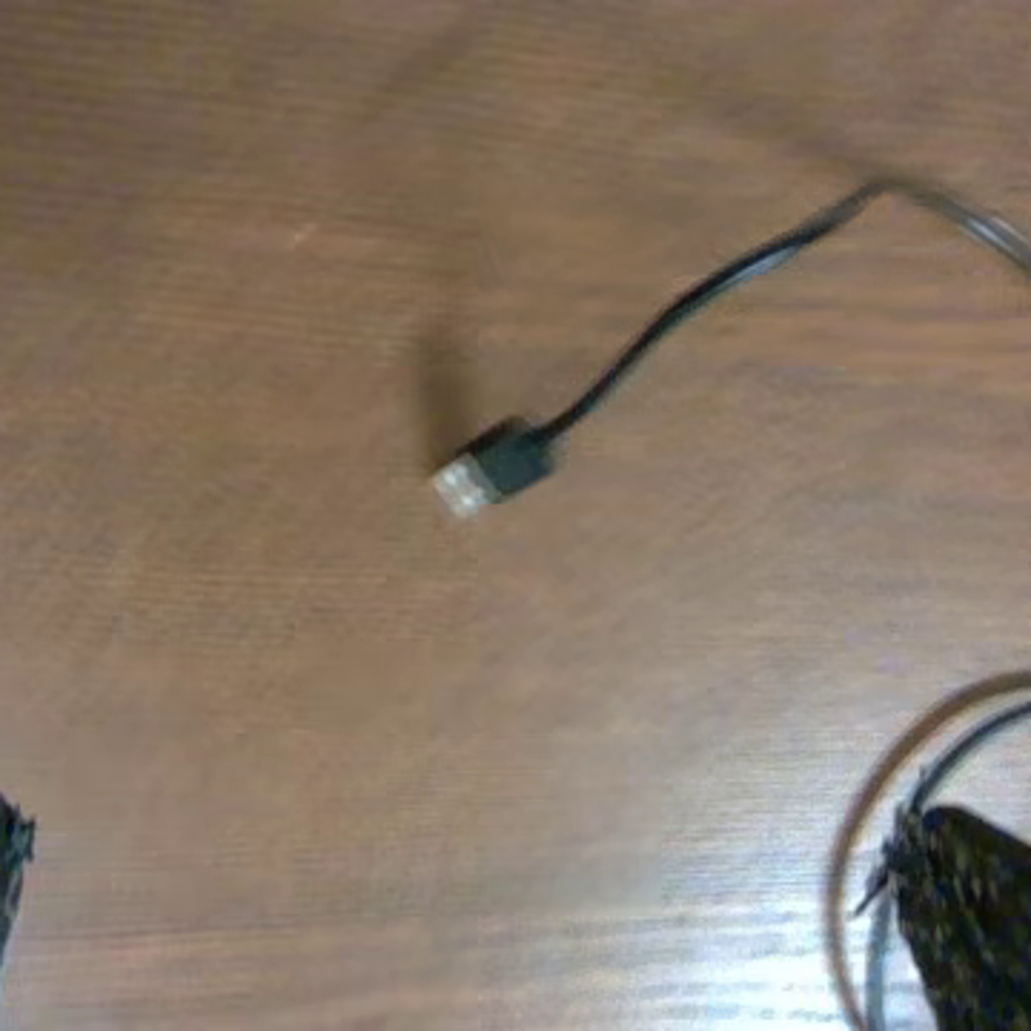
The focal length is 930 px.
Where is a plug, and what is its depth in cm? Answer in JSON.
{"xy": [508, 459], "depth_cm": 19.8}
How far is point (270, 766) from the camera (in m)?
0.209
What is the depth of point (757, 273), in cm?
21.4
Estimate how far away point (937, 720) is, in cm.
22.7
